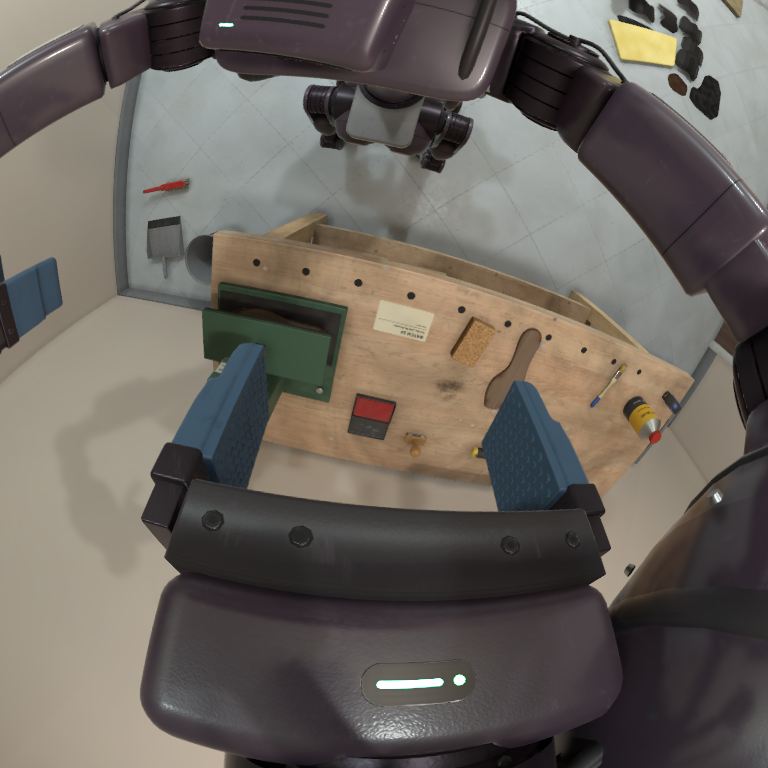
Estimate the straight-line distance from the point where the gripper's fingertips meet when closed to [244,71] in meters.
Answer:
0.397

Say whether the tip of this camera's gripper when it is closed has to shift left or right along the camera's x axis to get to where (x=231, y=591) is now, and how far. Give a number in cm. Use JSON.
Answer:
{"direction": "left", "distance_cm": 2.7}

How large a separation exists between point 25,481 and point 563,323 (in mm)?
1618

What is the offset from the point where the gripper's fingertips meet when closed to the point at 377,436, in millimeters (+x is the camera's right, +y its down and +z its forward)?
(-20, 146, 831)

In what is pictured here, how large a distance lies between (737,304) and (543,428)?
0.688ft

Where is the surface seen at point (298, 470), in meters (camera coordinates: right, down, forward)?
(-0.261, 0.264, 0.972)

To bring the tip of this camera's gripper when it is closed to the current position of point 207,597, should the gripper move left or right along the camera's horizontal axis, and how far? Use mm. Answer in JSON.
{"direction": "left", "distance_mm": 31}

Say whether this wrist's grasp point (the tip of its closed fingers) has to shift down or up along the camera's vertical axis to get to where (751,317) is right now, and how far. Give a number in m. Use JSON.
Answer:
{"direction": "up", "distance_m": 0.053}

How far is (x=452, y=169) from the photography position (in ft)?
4.110

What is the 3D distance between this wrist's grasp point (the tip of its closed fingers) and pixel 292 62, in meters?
0.369

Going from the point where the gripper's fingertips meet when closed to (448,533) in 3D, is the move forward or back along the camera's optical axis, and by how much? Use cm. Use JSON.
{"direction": "back", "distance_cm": 6.8}

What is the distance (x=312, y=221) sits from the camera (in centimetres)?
117.9

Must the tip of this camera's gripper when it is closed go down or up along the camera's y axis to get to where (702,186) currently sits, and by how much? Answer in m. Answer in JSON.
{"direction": "up", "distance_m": 0.145}

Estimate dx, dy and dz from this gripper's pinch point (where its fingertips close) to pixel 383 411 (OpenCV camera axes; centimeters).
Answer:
(-0.2, 6.7, 76.2)

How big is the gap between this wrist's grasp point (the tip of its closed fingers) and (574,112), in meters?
0.321

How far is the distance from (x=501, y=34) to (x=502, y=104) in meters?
1.309

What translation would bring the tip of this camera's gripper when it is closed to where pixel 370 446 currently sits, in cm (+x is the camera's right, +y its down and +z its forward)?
(-4.2, 18.2, 86.1)

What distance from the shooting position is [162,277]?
1577 millimetres

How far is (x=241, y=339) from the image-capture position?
663 mm

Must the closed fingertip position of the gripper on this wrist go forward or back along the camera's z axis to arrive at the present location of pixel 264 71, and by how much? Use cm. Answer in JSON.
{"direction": "forward", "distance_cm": 10.1}
